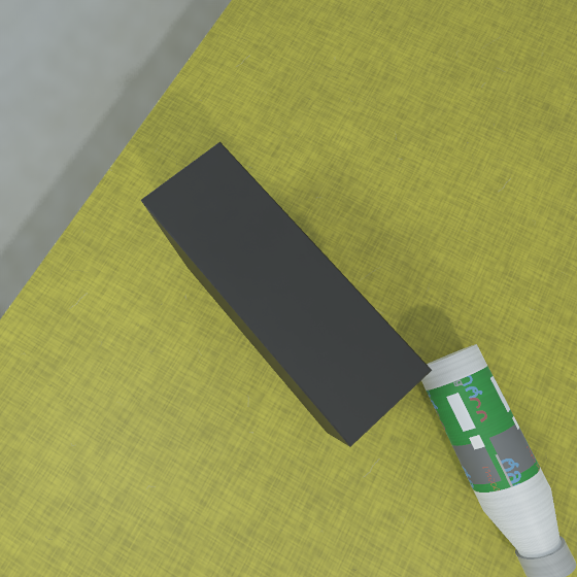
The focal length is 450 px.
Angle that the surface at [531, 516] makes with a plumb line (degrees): 70
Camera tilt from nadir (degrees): 15
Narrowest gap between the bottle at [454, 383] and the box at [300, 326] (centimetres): 2.3
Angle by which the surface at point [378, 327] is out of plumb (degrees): 90
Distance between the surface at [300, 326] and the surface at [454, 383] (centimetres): 12.8
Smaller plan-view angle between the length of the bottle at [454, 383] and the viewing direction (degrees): 24
